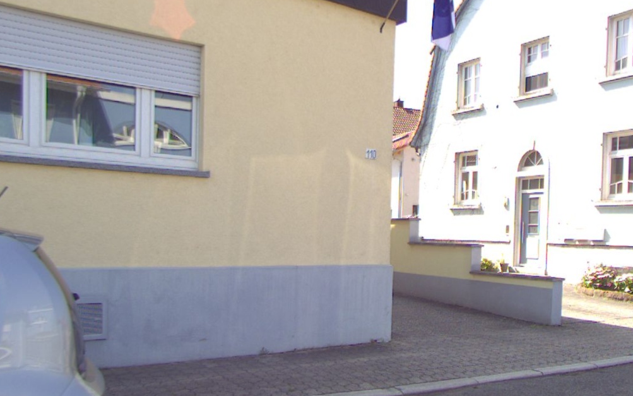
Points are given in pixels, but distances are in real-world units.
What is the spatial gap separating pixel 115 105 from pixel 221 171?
505 cm

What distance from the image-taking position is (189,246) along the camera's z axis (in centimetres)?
685

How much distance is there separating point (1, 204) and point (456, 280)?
8.52 meters

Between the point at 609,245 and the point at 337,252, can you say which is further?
the point at 609,245

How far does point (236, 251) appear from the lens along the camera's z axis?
23.5ft

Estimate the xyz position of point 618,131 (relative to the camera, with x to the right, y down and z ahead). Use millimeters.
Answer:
(7598, -1604, 15396)

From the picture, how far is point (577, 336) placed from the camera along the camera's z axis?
8.89m

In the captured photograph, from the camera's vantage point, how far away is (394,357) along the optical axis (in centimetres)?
712

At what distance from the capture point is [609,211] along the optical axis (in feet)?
50.0

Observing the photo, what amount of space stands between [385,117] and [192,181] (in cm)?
286

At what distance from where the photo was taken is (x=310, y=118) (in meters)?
7.68

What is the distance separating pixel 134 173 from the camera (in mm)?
6555

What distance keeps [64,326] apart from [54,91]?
867 centimetres

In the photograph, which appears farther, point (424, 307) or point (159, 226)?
point (424, 307)

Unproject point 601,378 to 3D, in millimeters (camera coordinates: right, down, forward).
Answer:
(3115, 1888, 6487)

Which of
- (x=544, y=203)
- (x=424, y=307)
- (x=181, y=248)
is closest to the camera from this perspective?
(x=181, y=248)

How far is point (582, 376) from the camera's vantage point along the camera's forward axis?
653 centimetres

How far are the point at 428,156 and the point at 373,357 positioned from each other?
588 inches

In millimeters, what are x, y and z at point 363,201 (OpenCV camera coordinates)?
(621, 40, 8116)

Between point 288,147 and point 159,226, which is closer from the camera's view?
point 159,226

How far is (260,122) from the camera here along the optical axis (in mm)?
7328

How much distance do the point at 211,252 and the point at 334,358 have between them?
74.8 inches

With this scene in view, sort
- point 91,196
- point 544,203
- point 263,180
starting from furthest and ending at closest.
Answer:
point 544,203
point 263,180
point 91,196
